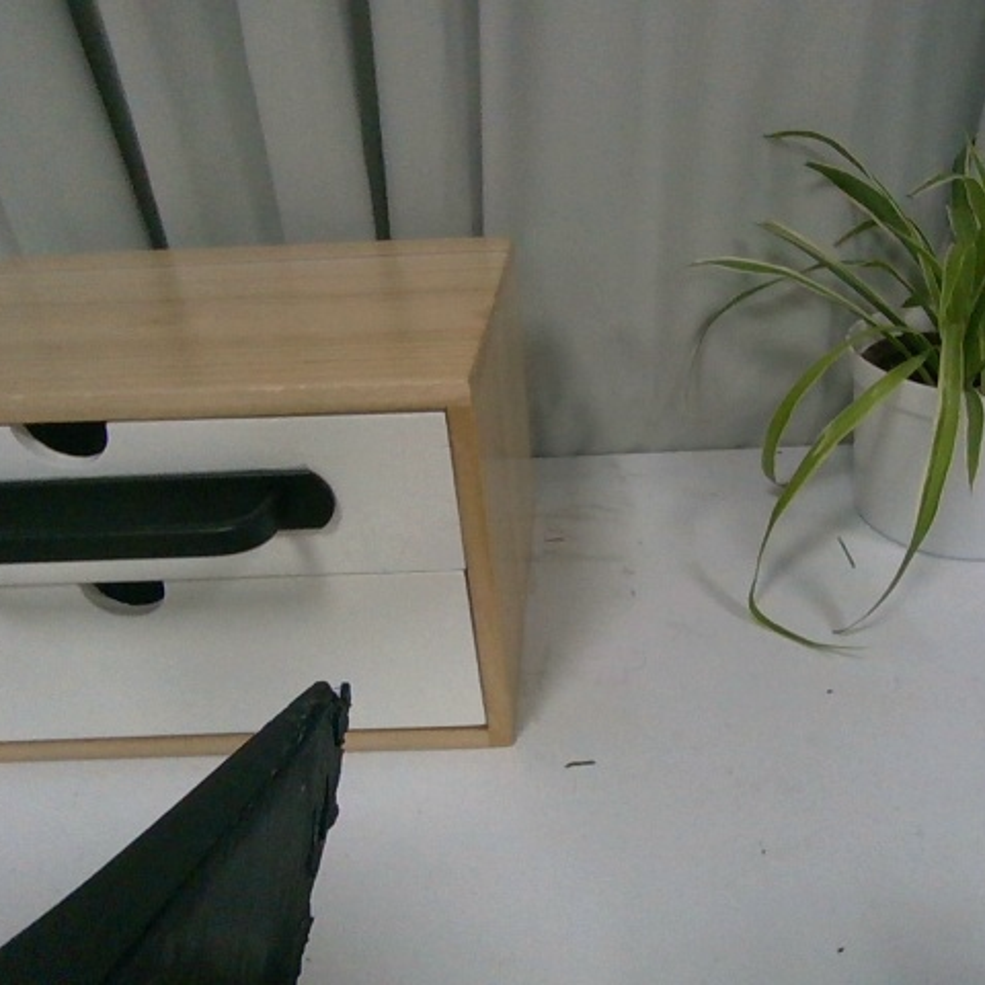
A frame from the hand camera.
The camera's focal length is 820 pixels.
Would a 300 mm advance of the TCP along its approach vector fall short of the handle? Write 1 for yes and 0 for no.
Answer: 0
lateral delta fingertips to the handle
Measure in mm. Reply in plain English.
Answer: Roughly 189 mm left for the handle.
